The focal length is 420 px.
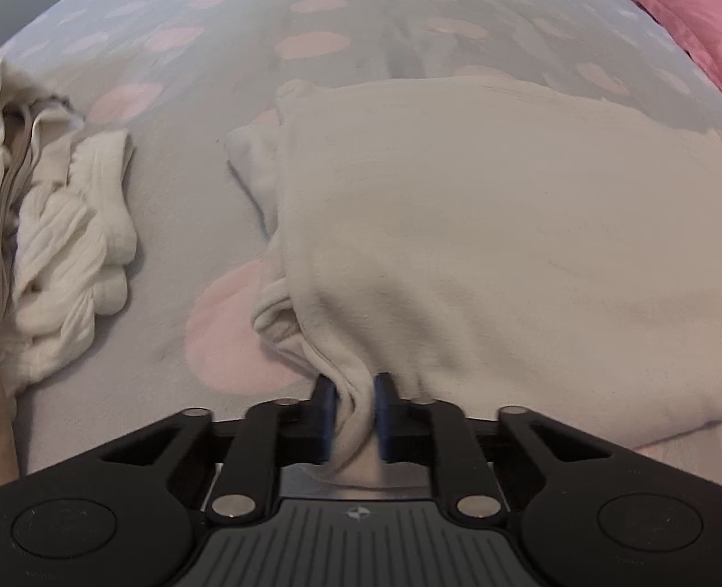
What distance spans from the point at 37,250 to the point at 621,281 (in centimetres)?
29.1

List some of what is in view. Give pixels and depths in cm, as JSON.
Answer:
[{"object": "cream fleece garment", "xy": [523, 258], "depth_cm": 18.4}]

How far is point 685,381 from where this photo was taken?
15.5 centimetres

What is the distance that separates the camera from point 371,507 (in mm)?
64

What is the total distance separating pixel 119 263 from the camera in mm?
188

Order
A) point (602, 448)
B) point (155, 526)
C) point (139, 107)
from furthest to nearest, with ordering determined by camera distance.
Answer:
1. point (139, 107)
2. point (602, 448)
3. point (155, 526)

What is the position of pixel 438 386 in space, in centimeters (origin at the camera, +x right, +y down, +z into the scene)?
(2.8, 3.4, 15.2)

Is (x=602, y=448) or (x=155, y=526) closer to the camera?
(x=155, y=526)

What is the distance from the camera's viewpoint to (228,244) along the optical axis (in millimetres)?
216

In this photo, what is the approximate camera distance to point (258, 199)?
8.39 inches

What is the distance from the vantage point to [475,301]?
0.543ft

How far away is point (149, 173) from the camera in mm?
247

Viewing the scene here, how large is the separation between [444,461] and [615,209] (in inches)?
8.62

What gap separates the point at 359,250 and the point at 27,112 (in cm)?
23.8

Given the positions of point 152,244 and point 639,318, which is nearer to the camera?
point 639,318

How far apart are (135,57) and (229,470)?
46.5 centimetres

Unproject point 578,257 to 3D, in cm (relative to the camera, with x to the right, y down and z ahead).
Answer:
(10.8, -1.8, 19.0)

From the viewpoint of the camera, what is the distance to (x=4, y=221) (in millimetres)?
160
